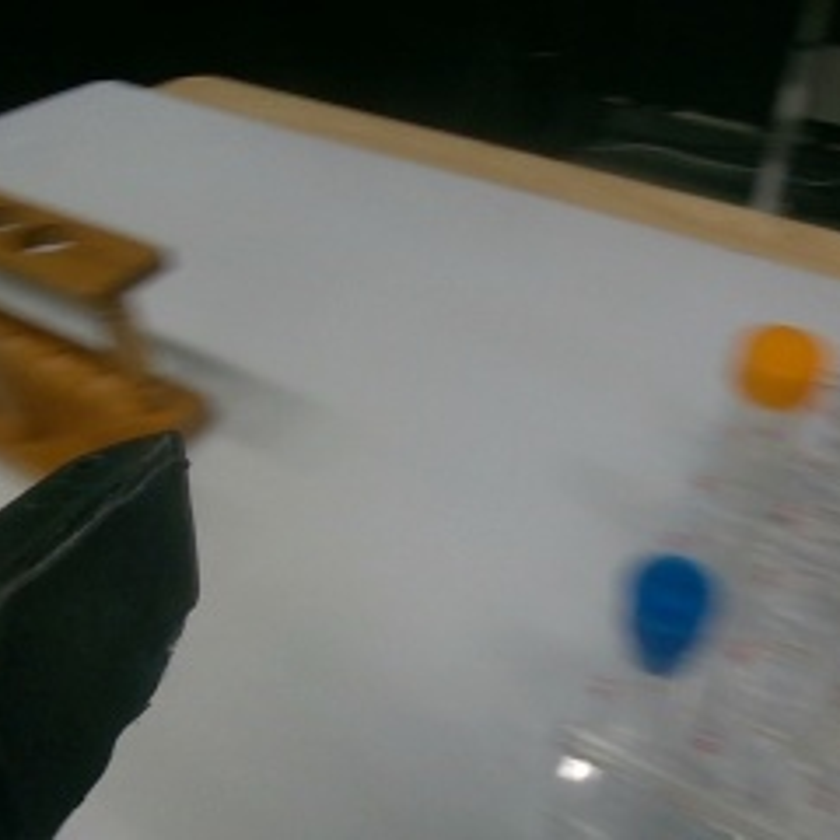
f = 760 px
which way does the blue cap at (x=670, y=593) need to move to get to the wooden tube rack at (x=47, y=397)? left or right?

left

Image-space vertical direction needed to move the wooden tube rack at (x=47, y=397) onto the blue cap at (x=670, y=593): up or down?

down

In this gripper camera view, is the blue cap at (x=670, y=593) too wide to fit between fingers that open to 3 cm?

no

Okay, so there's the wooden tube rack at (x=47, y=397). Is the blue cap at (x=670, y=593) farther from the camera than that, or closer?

closer

